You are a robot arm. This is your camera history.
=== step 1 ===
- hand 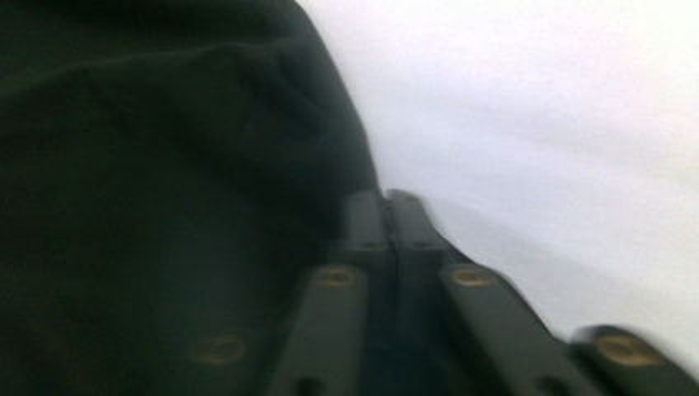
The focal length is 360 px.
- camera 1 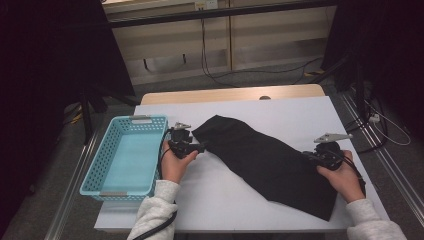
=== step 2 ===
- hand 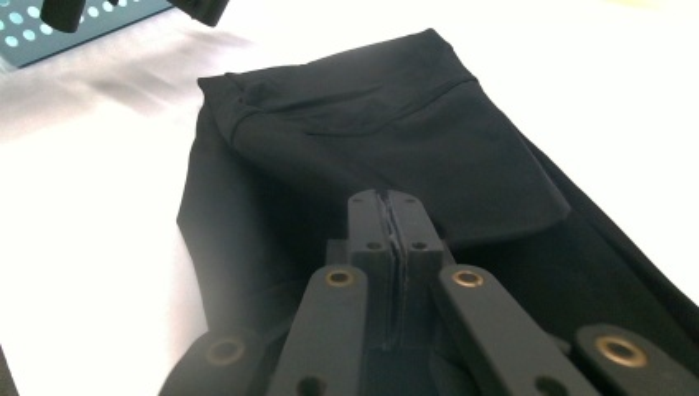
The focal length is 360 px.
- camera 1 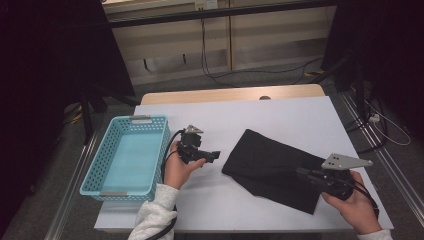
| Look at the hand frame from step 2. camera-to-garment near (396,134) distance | 0.217m |
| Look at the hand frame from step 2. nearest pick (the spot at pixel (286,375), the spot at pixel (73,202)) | the spot at pixel (286,375) |
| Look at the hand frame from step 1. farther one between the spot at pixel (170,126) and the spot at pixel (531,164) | the spot at pixel (170,126) |
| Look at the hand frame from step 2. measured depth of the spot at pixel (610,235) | 0.168m |
